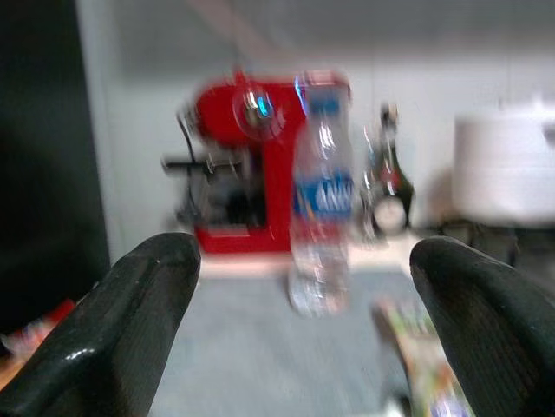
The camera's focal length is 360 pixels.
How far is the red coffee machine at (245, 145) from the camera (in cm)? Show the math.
Physical span ≈ 27.6 cm
Edges: (209, 252), (269, 78)
Apparent span = √((269 - 209)² + (252 - 78)²) = 184 px
Depth = focal length · physical span / apparent span = 360 · 27.6 / 184 = 54.0 cm
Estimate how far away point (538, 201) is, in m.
0.509
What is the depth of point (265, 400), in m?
0.235
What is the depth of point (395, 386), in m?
0.241
